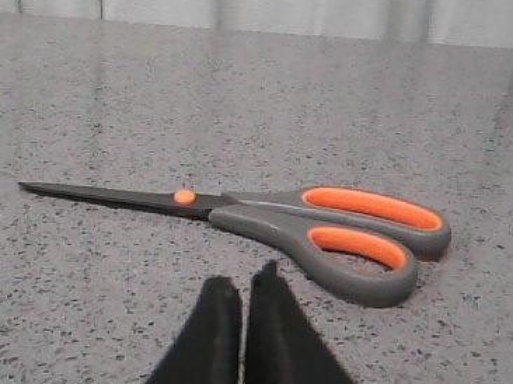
If a divider were set up midway between the scissors at (x=310, y=222) and the orange pivot stud at (x=185, y=196), which compartment would the orange pivot stud at (x=185, y=196) end up in, from the camera's view: left or right?
left
If the picture were mirrored vertically, on which side of the scissors at (x=310, y=222) would the orange pivot stud at (x=185, y=196) show up, right or left?
left
